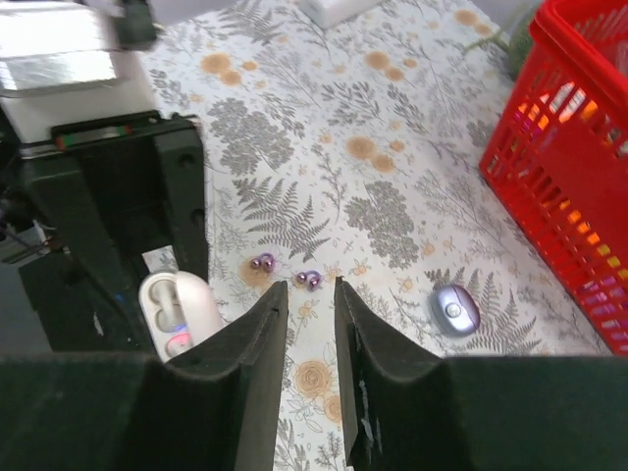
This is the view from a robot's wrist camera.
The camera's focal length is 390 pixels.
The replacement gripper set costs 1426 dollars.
(1) From where this photo was taken, how far away is the surface at (336, 384) (mm)? Format: JSON
Solution: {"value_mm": 437}
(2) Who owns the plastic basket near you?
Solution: I can't tell from the photo who owns it.
(3) Length of the straight line joining the red basket seen at (559, 147) and the tabletop seen at (392, 196) (mm)? Format: JSON
Solution: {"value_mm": 204}
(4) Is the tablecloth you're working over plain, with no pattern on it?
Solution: No, it has a printed pattern of leaves, sprigs and round tan spots.
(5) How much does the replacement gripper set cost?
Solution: 1426 dollars
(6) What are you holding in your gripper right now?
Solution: I'm not holding anything; the space between my black fingers looks empty.
